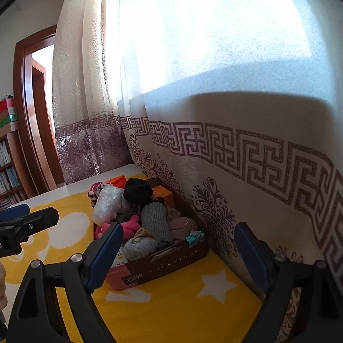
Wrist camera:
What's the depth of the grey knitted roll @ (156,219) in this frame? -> 9.7 in.
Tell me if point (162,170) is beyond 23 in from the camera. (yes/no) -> No.
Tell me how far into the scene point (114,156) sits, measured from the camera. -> 28.5 in.
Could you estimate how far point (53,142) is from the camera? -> 84.5 in.
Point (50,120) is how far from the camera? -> 79.7 in.
